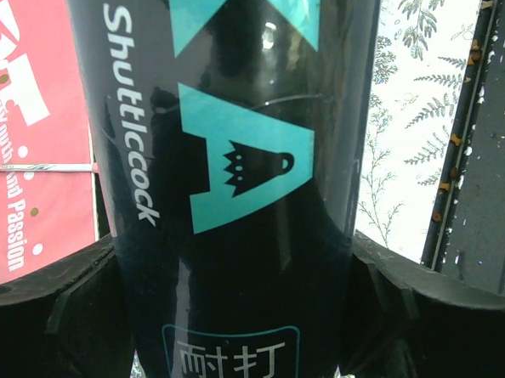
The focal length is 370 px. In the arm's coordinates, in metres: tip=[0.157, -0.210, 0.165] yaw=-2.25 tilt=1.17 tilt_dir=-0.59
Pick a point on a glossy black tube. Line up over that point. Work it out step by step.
Glossy black tube: at (225, 54)
Where the gripper would land: (241, 224)
Error right in the image ≈ 0.020 m (measured in the arm's xy plane; from this camera angle, the point appears left of the landing spot)
Error up in the image ≈ 0.011 m
Image right, in the arm's axes = (cos(yaw), sin(yaw)) = (cos(-2.25), sin(-2.25)) = (-0.628, -0.778)
Image up, in the arm's axes = (-sin(yaw), cos(yaw)) = (0.778, -0.628)
Move = error right × image right + error up × image up = 0.020 × (-0.628, -0.778) + 0.011 × (0.778, -0.628) = (-0.004, -0.022) m
Target = tip + move = (0.157, -0.210) + (-0.004, -0.022) = (0.153, -0.232) m
Length of the move = √((-0.004)² + (-0.022)²) = 0.022 m
Already lined up (within 0.02 m)? 0.022 ≥ 0.02, so no
